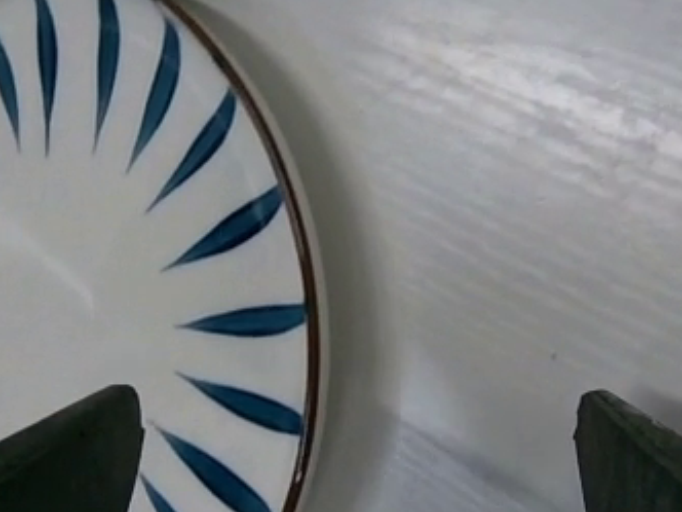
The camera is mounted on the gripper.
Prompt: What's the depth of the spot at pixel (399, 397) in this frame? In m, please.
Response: The camera is separated from the spot at pixel (399, 397) by 0.184 metres.

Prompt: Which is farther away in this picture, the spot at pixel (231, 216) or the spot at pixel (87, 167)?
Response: Of the spot at pixel (231, 216) and the spot at pixel (87, 167), the one farther from the camera is the spot at pixel (87, 167).

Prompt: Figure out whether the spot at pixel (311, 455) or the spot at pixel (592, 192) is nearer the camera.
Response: Comparing how far the spot at pixel (592, 192) and the spot at pixel (311, 455) are from the camera, the nearer is the spot at pixel (592, 192).

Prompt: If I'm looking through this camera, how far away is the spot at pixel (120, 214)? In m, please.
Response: The distance from the camera to the spot at pixel (120, 214) is 0.228 metres.

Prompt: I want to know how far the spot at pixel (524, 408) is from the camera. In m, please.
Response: The depth of the spot at pixel (524, 408) is 0.168 metres.

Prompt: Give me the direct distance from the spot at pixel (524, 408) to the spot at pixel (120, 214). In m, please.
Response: The distance of the spot at pixel (524, 408) from the spot at pixel (120, 214) is about 0.125 metres.

